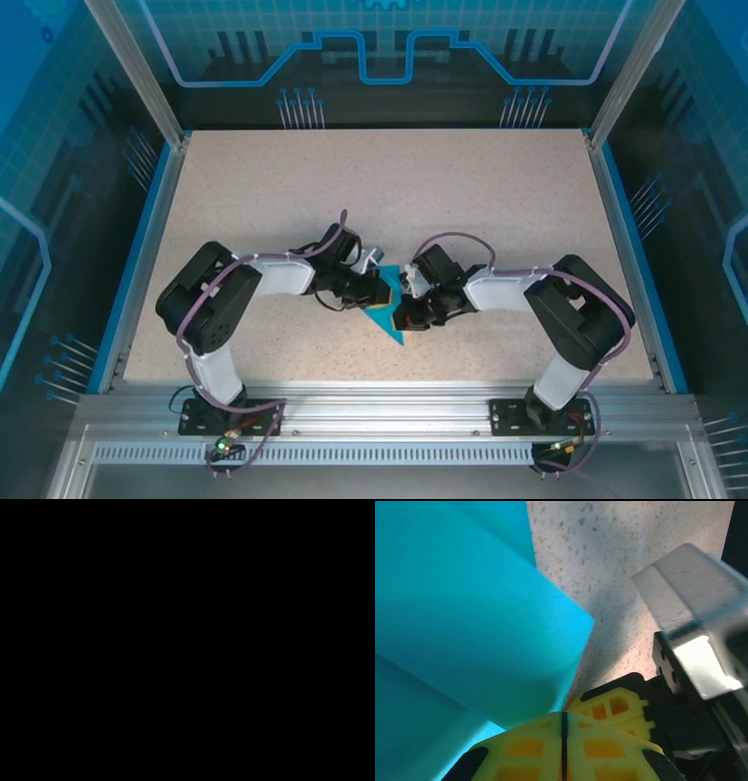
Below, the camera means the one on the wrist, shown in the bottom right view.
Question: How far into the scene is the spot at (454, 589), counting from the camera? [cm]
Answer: About 6.7 cm from the camera.

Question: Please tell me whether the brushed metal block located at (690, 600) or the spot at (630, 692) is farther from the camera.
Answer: The spot at (630, 692) is further away.

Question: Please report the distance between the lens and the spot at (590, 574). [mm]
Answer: 124 mm or so.

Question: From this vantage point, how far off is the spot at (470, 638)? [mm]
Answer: I'd say 74 mm.

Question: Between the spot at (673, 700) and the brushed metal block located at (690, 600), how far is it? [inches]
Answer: Around 2.5 in.

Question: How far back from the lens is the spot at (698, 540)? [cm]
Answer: Approximately 29.1 cm.

